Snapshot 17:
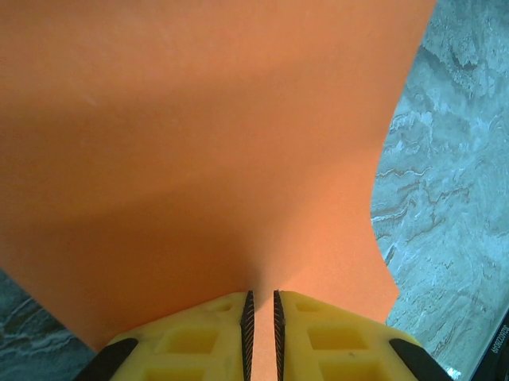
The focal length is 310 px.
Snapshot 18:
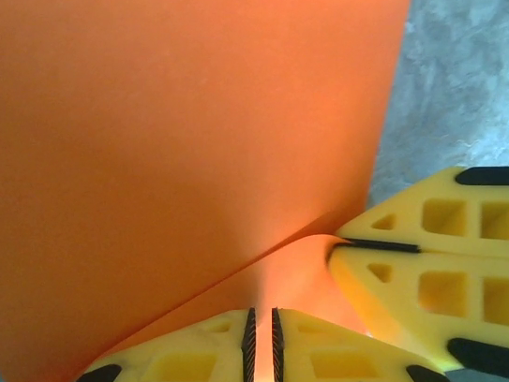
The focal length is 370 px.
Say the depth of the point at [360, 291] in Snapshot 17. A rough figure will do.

5 inches

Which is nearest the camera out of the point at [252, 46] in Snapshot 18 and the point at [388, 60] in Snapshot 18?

the point at [252, 46] in Snapshot 18

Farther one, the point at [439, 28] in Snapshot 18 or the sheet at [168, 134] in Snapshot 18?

the point at [439, 28] in Snapshot 18

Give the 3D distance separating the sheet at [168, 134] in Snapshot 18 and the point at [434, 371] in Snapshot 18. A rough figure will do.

2 inches

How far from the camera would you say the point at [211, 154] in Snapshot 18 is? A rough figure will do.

3 inches

